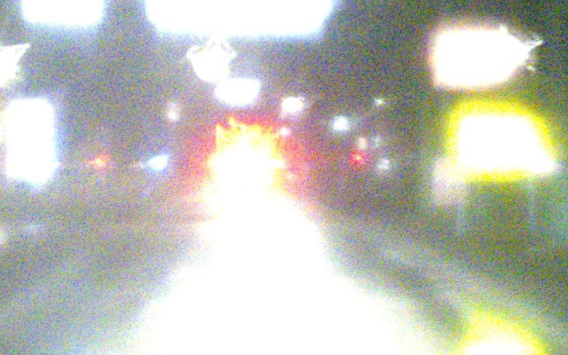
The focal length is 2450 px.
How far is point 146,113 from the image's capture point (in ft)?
243

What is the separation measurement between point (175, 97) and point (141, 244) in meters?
4.51

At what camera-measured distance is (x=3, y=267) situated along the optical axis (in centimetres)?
7357

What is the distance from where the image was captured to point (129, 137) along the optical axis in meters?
73.9

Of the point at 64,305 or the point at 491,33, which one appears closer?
the point at 491,33

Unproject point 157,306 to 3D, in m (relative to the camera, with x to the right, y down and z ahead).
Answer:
(-3.81, 3.87, 73.95)

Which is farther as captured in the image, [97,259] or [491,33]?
[97,259]

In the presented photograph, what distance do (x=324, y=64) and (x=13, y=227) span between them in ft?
34.4

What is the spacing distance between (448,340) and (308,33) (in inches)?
1603

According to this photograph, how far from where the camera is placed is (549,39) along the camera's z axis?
1343 inches

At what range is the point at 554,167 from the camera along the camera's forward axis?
111 feet

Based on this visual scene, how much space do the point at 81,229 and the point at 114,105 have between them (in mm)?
3815

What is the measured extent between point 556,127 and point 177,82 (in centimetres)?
4088

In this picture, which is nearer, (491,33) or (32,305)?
(491,33)

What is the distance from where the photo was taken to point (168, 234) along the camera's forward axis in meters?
74.1

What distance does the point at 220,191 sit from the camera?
73991mm

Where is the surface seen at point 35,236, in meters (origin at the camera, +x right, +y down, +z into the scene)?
(-7.44, 1.76, 73.74)

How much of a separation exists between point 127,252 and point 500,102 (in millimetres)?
41153

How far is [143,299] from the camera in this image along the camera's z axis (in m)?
73.9

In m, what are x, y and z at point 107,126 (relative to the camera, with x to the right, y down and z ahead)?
(-5.31, -1.54, 73.90)

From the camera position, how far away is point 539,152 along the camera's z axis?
110ft
